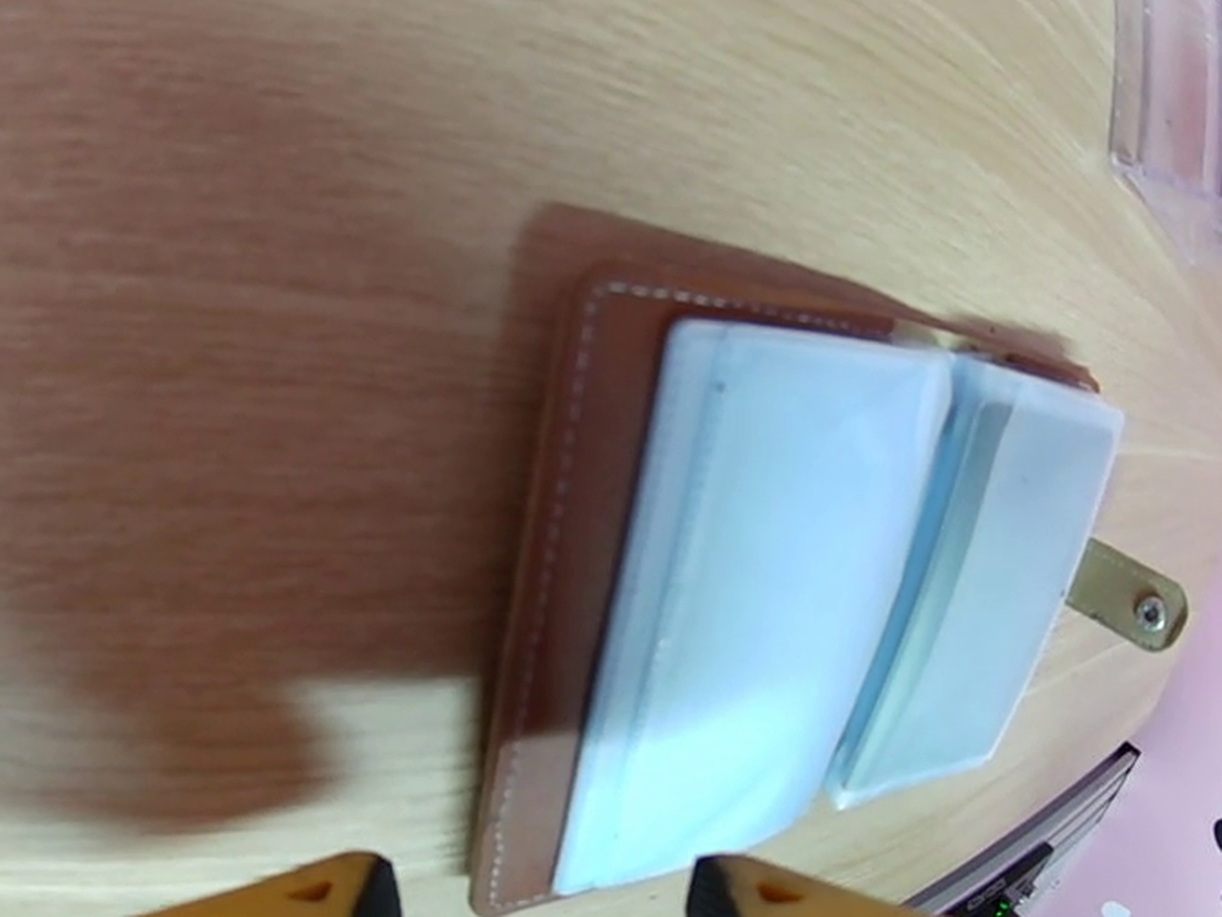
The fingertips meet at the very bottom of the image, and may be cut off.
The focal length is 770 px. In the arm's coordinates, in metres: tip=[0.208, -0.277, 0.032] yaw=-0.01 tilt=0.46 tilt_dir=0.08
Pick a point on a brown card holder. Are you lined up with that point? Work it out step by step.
Brown card holder: at (621, 313)
Where the gripper would land: (492, 803)
Error right in the picture ≈ 0.016 m
Error up in the picture ≈ 0.067 m
Picture right, in the arm's axes = (cos(yaw), sin(yaw)) = (cos(-0.01), sin(-0.01)) = (1.000, -0.010)
Picture up, in the arm's axes = (-sin(yaw), cos(yaw)) = (0.010, 1.000)
Move = error right × picture right + error up × picture up = 0.016 × (1.000, -0.010) + 0.067 × (0.010, 1.000) = (0.017, 0.067) m
Goal = tip + move = (0.208, -0.277) + (0.017, 0.067) = (0.225, -0.210) m
Distance to move = √(0.017² + 0.067²) = 0.069 m
Lined up (within 0.02 m)? 0.069 ≥ 0.02, so no
